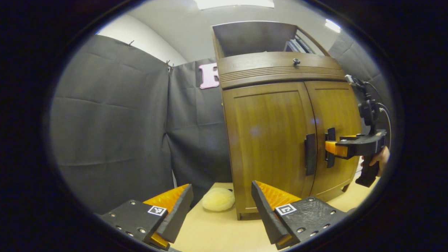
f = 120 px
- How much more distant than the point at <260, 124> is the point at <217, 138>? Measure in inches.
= 14
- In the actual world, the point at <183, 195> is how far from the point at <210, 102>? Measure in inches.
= 23
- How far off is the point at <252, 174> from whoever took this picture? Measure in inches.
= 10
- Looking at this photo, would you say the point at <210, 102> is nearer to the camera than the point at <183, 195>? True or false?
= False.
